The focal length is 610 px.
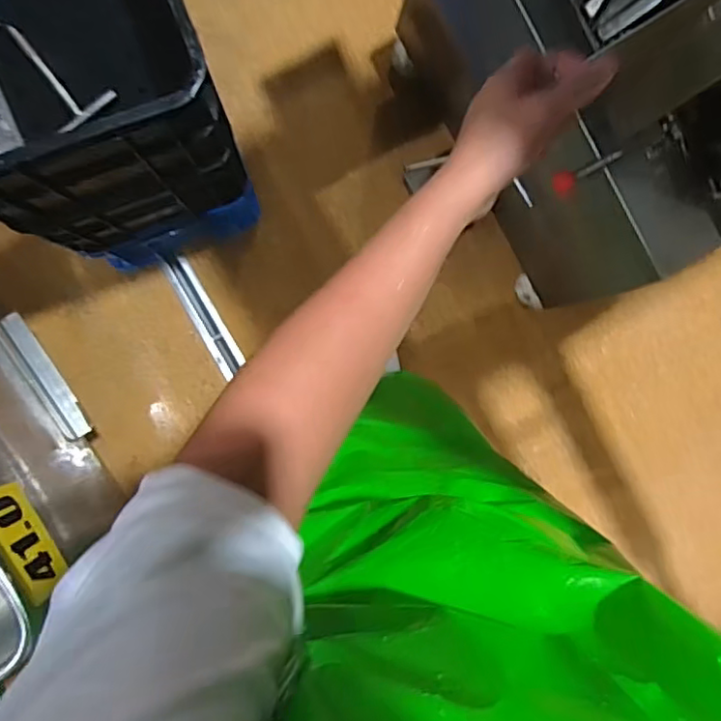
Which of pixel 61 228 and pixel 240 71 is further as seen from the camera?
pixel 240 71

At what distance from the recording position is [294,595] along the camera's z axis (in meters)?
0.27

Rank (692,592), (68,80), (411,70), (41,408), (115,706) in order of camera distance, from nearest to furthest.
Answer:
(115,706) → (68,80) → (41,408) → (411,70) → (692,592)

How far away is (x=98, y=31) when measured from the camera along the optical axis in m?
0.87

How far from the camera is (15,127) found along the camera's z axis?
850 millimetres

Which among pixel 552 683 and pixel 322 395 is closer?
pixel 552 683

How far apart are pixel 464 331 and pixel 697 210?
54.3cm

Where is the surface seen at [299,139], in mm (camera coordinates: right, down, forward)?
(-135, -485, 1346)

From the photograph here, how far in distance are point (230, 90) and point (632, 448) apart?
1239 millimetres

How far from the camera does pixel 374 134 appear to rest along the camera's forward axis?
4.556 feet

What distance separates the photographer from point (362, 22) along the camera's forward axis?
1350mm

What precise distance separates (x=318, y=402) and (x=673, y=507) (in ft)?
4.73

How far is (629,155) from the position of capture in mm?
949

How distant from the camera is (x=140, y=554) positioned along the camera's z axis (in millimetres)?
231

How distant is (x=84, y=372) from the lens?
135.9 centimetres

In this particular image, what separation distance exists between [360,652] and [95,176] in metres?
0.79

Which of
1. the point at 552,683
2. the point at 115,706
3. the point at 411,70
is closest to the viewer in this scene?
the point at 115,706

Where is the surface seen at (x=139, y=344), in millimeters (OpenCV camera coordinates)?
(-495, -36, 1368)

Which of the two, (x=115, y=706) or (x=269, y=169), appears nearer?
(x=115, y=706)

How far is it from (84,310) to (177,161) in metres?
0.61

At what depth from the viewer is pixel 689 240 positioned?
1.01m

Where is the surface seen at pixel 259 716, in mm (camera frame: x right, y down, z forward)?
(-34, 121, 208)

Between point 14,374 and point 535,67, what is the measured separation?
95.6 cm
